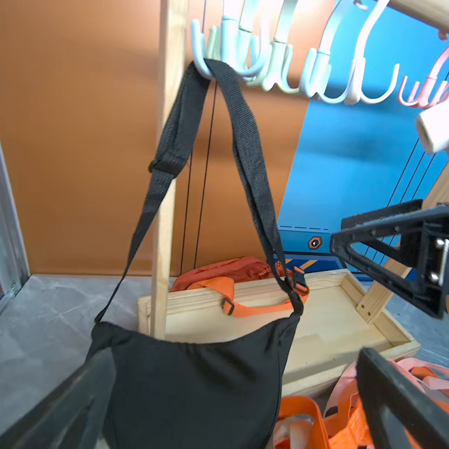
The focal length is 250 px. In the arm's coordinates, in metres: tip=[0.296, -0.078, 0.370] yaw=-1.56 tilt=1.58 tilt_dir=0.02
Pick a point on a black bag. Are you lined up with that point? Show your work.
Black bag: pixel (196, 389)
Going straight down, the gripper lands: below the image
Offset right in the image ≈ -0.006 m
Offset up in the image ≈ 0.138 m
Image right, in the arm's axes = (cos(yaw), sin(yaw)) = (cos(-1.56), sin(-1.56)) = (0.011, -1.000)
Image up, in the arm's axes = (-sin(yaw), cos(yaw)) = (1.000, 0.011)
Move = offset right × image right + offset up × image up = -0.006 × (0.011, -1.000) + 0.138 × (1.000, 0.011) = (0.138, 0.008) m
New position = tip + move = (0.296, -0.078) + (0.138, 0.008) = (0.434, -0.070) m
Distance to move = √(0.138² + 0.008²) = 0.138 m
Lined up (within 0.02 m)? 0.138 ≥ 0.02, so no
